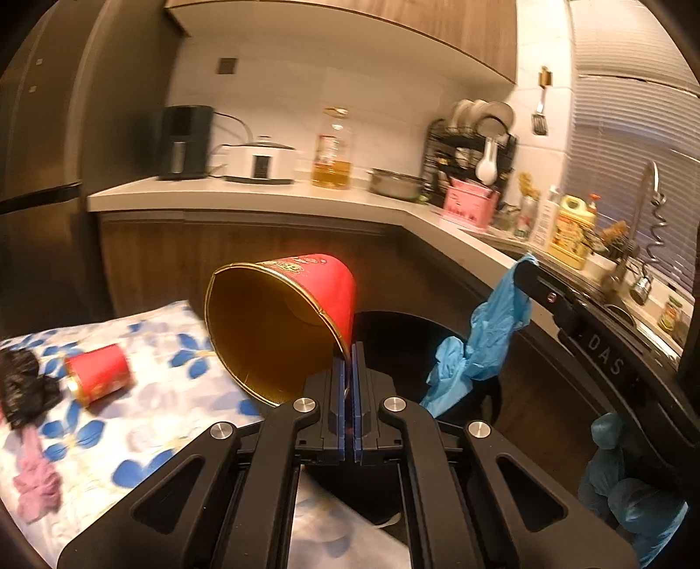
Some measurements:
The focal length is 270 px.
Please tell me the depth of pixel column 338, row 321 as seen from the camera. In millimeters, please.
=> 110mm.
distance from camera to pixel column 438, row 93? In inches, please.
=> 43.8in.
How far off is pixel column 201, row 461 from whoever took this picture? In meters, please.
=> 0.053m.
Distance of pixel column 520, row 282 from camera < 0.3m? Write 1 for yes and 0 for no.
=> 1
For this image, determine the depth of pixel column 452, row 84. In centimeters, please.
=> 109.1cm.
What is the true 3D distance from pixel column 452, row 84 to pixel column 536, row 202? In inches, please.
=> 33.6in.
